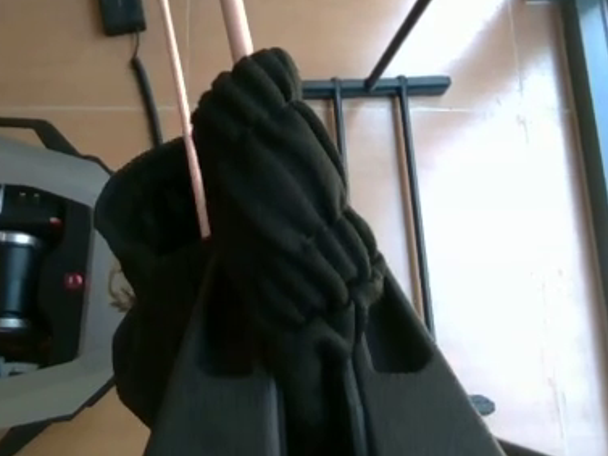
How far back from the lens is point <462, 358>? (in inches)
44.1 inches

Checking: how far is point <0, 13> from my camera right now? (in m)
1.195 meters

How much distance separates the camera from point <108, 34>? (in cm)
121.7 centimeters

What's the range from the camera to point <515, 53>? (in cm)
125.9 centimeters

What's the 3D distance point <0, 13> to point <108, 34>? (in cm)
27.1 centimeters

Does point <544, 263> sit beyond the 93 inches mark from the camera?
no

